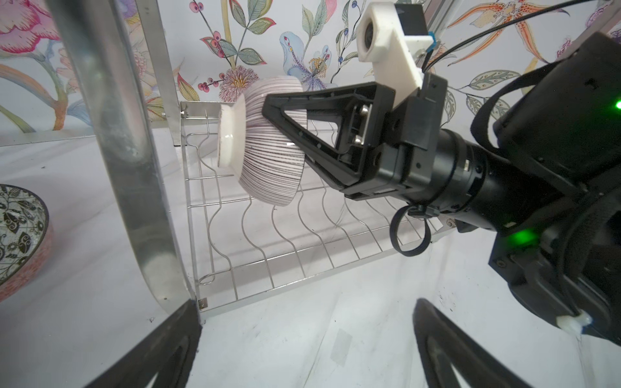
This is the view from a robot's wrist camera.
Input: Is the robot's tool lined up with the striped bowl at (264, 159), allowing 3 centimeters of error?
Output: no
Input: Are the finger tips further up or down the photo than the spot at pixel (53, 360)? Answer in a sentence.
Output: In the photo, the finger tips appear further up.
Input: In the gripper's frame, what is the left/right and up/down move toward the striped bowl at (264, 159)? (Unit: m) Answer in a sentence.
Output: In the gripper's own frame, pointing the fingers straight at the striped bowl at (264, 159) calls for a shift of 0.031 meters left and 0.033 meters up.
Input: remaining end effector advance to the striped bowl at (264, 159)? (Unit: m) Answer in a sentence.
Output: The gripper's remaining advance to be level with the striped bowl at (264, 159) is 0.093 meters.
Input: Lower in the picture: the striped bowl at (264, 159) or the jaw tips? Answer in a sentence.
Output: The jaw tips are lower in the picture.
